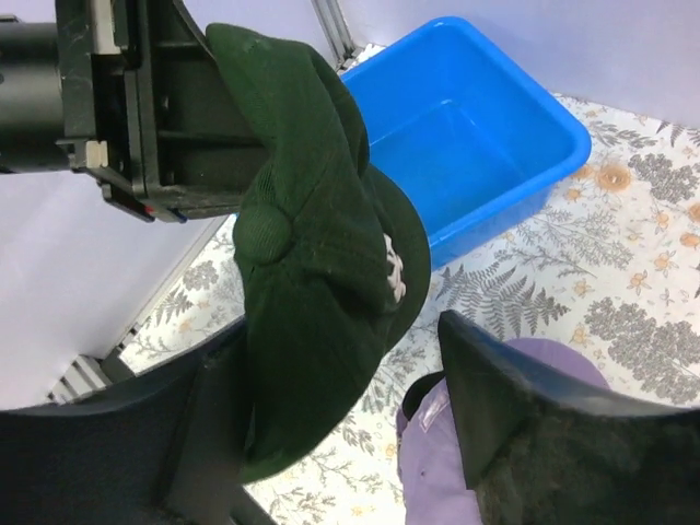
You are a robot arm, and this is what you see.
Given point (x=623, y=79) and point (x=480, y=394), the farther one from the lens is point (x=623, y=79).
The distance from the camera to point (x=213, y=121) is 17.6 cm.
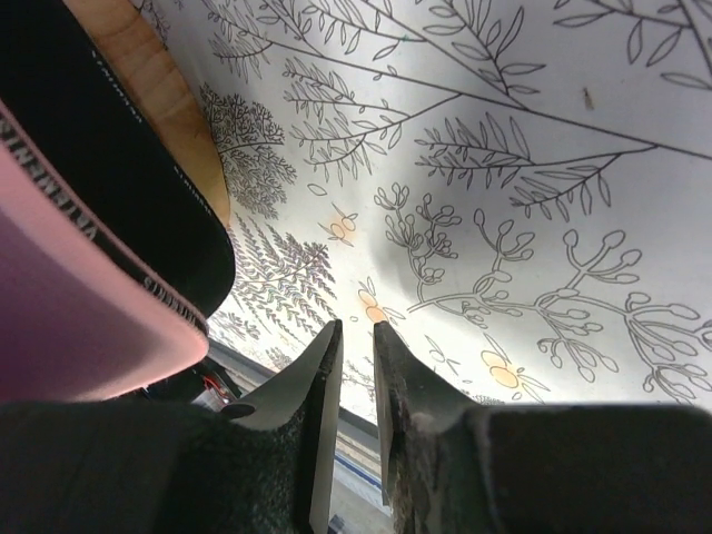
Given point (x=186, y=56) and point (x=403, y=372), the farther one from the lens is point (x=186, y=56).
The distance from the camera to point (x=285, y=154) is 15.7 cm.
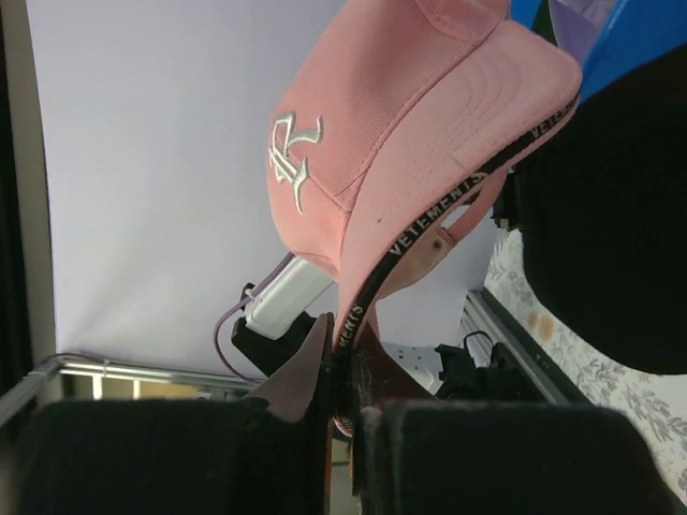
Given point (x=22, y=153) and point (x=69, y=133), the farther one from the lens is point (x=22, y=153).
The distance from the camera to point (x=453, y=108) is 11.2 cm.
